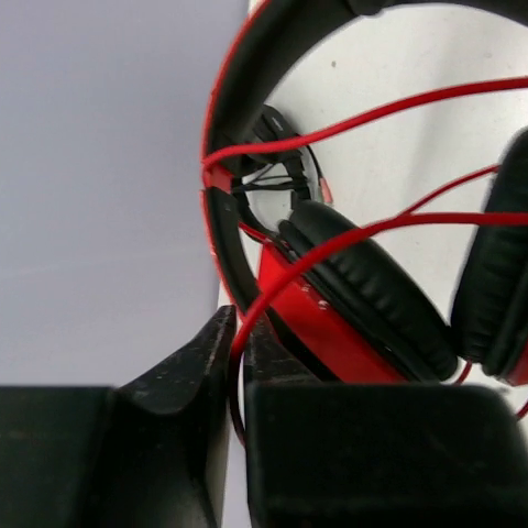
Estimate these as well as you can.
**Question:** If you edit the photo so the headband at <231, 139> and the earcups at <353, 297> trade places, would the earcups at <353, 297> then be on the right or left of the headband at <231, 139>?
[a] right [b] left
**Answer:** b

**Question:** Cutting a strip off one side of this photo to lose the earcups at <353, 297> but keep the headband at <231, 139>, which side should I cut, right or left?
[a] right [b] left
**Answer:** a

